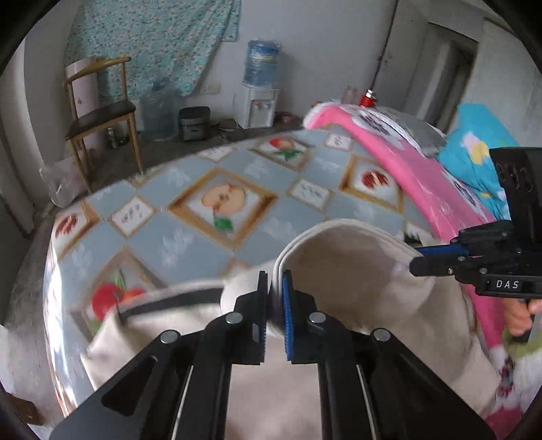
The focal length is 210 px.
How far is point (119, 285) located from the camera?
19.1 centimetres

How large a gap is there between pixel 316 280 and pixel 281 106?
73.30 inches

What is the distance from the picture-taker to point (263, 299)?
0.315 feet

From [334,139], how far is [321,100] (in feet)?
5.462

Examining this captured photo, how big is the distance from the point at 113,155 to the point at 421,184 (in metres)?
1.674

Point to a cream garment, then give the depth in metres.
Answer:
(356, 270), 0.178 metres

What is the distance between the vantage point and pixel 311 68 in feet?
4.648

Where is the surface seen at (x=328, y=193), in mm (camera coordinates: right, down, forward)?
(102, -59, 348)

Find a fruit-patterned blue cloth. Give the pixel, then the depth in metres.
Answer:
(210, 202), 0.295 metres

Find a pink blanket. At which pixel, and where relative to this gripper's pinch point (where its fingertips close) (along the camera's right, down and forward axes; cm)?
[406,169], offset (32.9, -17.5, 27.6)

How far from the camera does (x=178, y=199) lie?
0.291 m

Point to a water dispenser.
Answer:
(258, 84)

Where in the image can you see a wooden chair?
[98, 114]

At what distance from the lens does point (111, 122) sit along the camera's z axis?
2.238 feet

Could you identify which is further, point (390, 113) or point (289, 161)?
point (390, 113)

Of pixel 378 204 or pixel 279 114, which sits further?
pixel 279 114

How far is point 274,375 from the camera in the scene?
151 millimetres

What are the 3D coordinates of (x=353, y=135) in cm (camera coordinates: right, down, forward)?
(22.0, -24.1, 47.7)

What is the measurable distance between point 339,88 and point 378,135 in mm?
1674

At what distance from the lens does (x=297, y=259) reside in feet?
0.484

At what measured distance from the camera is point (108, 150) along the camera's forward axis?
1134 millimetres

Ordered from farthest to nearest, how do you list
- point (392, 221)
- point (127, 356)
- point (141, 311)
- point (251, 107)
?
point (251, 107)
point (392, 221)
point (141, 311)
point (127, 356)

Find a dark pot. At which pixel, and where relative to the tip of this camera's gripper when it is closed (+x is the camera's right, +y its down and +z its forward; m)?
(192, 122), offset (-0.504, -0.724, 1.039)
